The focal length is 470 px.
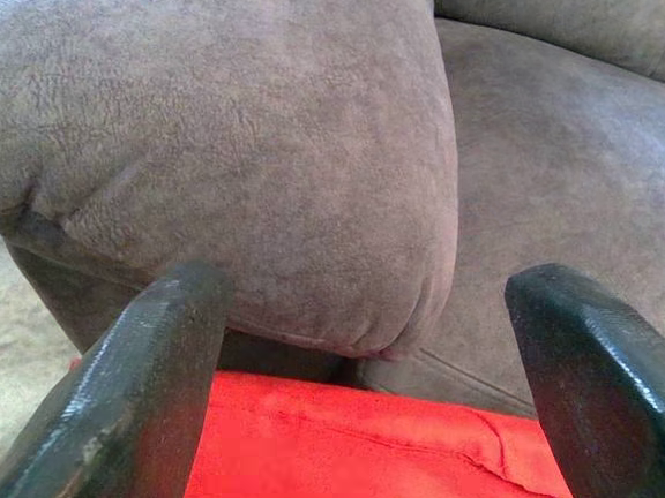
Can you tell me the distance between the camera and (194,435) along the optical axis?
0.08m

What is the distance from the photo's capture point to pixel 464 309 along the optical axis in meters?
0.33

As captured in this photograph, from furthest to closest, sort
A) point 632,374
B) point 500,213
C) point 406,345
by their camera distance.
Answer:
point 500,213
point 406,345
point 632,374

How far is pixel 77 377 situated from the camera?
0.06 m

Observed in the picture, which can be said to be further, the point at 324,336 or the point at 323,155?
the point at 324,336

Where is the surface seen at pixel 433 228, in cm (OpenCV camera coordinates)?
(5.2, -1.0, 23.9)

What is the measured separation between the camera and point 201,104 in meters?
0.18

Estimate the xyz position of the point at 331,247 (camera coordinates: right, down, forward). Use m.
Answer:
(0.000, -0.001, 0.201)

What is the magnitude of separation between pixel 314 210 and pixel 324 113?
0.143 ft

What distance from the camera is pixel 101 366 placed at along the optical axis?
2.53 inches

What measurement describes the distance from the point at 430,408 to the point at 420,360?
0.08 m

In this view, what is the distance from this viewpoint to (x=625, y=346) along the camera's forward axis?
0.215ft

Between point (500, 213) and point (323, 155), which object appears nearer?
point (323, 155)

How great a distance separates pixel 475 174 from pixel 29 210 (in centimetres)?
31.9

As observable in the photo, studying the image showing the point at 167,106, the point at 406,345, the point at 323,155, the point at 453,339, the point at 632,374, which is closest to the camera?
the point at 632,374

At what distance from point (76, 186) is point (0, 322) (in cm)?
64.4

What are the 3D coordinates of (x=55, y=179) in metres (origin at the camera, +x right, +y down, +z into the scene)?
(-0.103, -0.026, 0.176)

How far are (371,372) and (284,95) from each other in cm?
21.0

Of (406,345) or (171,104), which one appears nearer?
(171,104)

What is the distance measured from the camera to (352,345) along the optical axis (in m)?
0.23

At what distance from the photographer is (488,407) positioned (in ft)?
1.07

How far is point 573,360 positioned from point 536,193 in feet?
1.15

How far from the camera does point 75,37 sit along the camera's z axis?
179 mm
